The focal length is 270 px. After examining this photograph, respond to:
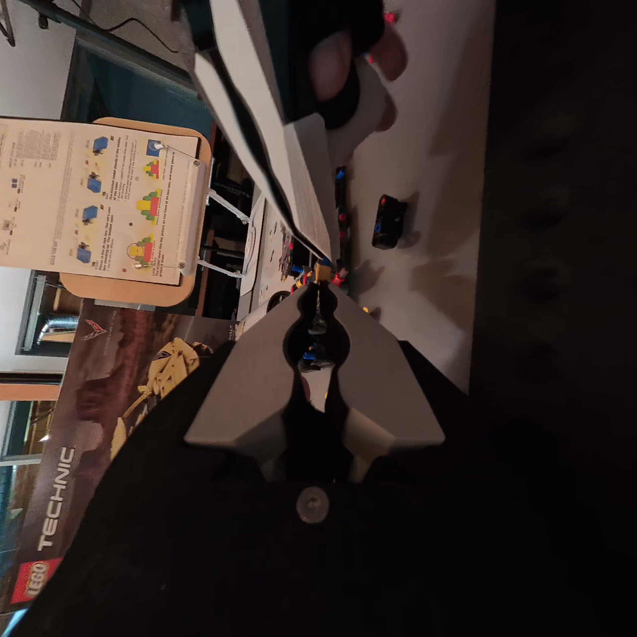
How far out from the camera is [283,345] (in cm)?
9.4

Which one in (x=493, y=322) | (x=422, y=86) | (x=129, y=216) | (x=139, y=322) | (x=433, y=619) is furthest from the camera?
(x=129, y=216)

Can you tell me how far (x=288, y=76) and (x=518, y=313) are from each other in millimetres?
100

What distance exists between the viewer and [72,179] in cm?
49.4

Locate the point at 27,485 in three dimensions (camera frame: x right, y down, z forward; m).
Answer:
(-3.531, 2.020, 3.238)

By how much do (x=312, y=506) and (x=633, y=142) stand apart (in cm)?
11.0

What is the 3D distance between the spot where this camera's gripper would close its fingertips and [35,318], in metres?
4.398

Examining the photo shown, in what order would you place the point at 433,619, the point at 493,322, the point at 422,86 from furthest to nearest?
the point at 422,86
the point at 493,322
the point at 433,619

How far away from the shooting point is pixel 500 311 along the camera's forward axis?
87 mm

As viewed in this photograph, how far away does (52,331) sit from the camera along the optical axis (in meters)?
3.399

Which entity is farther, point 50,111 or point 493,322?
point 50,111

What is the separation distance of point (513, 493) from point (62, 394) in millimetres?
521

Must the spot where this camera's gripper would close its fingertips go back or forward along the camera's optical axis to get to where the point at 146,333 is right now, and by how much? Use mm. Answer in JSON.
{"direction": "forward", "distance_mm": 285}

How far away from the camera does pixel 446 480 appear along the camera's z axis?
0.187 ft

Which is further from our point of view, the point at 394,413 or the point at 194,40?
the point at 194,40

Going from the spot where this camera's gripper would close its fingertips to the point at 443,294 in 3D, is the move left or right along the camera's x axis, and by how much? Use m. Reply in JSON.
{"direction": "right", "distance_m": 0.061}

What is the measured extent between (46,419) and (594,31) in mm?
5055

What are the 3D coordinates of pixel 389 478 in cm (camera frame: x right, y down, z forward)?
(1.5, 3.4, 5.7)

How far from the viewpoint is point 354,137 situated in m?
0.115

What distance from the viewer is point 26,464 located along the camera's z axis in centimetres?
304.0

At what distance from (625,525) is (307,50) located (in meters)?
0.149

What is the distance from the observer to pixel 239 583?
41mm

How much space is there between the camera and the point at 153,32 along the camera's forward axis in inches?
129.36

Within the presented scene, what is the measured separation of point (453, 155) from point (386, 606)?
6.70 inches

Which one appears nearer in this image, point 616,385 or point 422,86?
point 616,385

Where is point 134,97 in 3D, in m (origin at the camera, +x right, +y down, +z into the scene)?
(-2.470, -2.973, 3.588)

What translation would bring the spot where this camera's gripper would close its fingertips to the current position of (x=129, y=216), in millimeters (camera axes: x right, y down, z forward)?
(-350, -174, 342)
